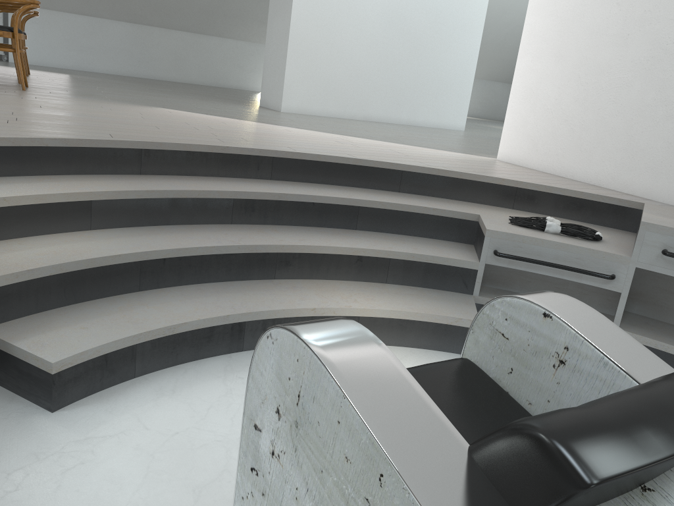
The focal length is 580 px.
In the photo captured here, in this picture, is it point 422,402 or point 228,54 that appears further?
point 228,54

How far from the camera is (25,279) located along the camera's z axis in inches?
79.8

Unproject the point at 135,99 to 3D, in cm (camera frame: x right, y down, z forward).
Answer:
(-191, -130, 555)

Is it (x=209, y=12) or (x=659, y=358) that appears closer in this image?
(x=659, y=358)

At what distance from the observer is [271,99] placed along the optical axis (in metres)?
6.81

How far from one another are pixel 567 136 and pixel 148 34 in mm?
8627

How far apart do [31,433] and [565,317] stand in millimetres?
1536

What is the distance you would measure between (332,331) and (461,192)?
2549mm

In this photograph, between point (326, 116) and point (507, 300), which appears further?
point (326, 116)

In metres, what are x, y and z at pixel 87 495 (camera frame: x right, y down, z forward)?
(-0.65, 0.67, 1.52)

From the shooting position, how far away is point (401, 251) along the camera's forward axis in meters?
2.90

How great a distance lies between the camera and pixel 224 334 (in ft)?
7.61

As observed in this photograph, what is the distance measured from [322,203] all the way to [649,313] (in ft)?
5.79

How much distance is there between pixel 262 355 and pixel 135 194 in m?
1.69

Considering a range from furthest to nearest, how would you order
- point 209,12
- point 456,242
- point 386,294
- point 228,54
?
1. point 228,54
2. point 209,12
3. point 456,242
4. point 386,294

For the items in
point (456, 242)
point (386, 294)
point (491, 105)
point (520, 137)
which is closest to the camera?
point (386, 294)

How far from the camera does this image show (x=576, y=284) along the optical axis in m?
2.97

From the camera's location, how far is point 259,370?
1224 millimetres

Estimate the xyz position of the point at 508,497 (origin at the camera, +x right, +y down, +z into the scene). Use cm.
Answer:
(25, 38, 84)

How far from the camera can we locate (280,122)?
205 inches

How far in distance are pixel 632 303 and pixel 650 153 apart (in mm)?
973

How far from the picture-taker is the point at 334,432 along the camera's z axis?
980 millimetres

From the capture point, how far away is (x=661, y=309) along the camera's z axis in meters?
2.93
